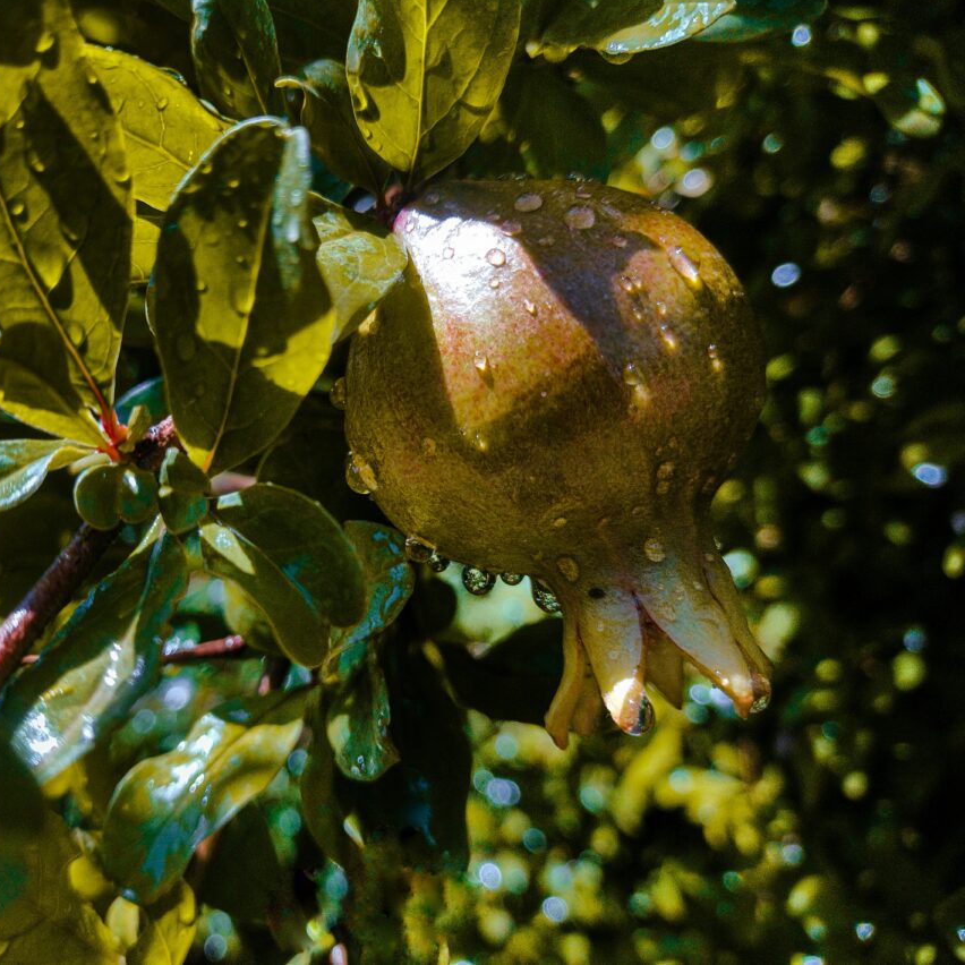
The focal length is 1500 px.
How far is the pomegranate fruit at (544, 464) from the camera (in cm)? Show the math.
Endpoints: (555, 181), (558, 748)
True span ≈ 8.2 cm
Apparent span = sqrt((558 - 555)^2 + (748 - 181)^2) = 567 px
Depth = focal length * true span / apparent span = 1500 * 8.2 / 567 = 21.7 cm
